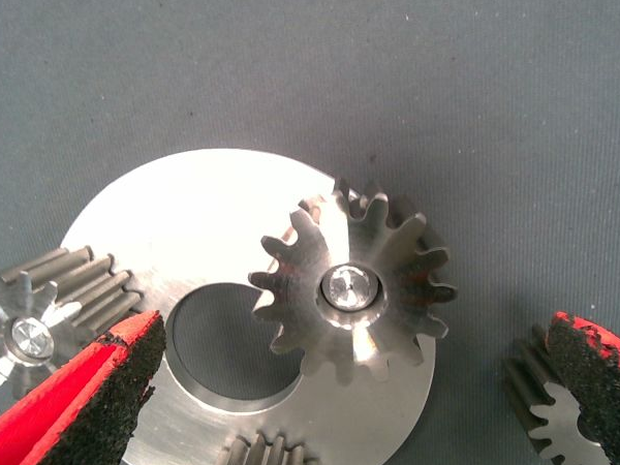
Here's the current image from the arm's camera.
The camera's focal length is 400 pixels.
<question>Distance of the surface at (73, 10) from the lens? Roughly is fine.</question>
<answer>5 inches</answer>
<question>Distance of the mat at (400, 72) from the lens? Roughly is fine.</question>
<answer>5 inches</answer>
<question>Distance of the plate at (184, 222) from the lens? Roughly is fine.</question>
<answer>5 inches</answer>
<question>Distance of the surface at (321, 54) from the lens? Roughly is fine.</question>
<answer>5 inches</answer>
